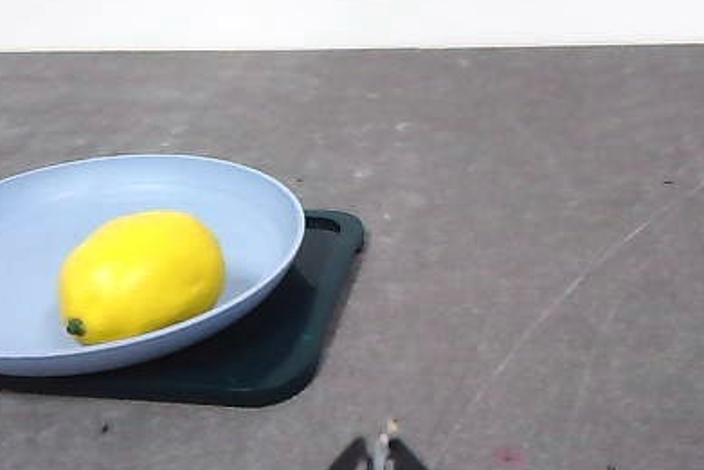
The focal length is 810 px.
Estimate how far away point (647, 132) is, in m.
0.55
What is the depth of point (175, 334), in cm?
32.3
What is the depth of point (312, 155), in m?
0.54
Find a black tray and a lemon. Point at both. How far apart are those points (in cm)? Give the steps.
Black tray: pixel (260, 359), depth ≈ 34.8 cm
Lemon: pixel (148, 269), depth ≈ 32.6 cm
Offset in the image plane ≈ 5.6 cm
Depth offset = 34.8 - 32.6 = 2.2 cm
Total distance = √(offset in the image plane² + depth offset²) = √(5.6² + 2.2²) = 6.0 cm
